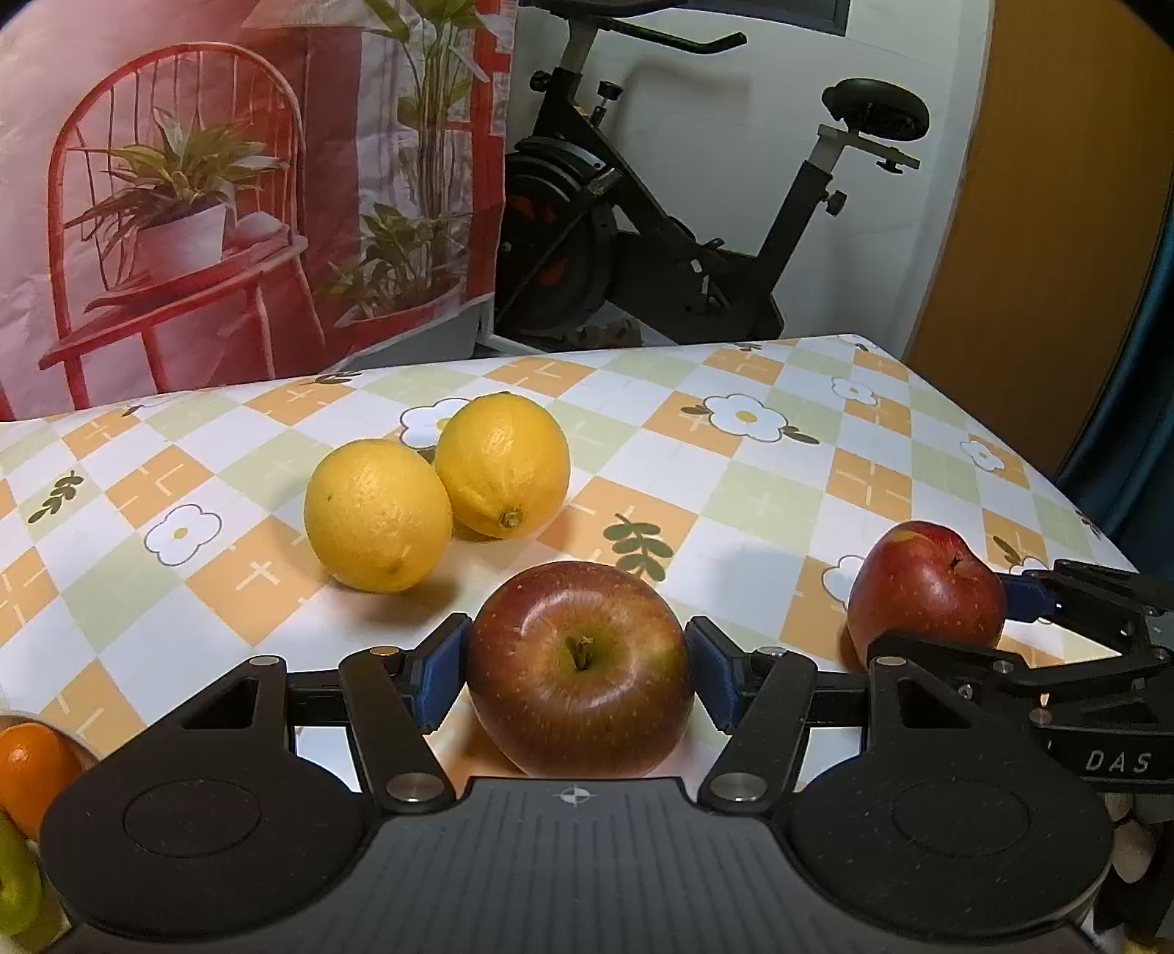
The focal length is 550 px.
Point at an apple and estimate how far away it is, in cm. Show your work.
Pixel: (577, 657)
Edge pixels: (466, 670), (689, 670)
Span in the image = 689 − 466 = 223 px
True span ≈ 5.3 cm
Distance from the camera = focal length × true span ÷ span in the image = 550 × 5.3 ÷ 223 = 13.1 cm
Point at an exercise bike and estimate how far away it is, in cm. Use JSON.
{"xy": [564, 260], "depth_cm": 121.1}
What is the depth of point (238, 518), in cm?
22.6
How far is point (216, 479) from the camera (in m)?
0.245
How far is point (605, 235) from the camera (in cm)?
113.8
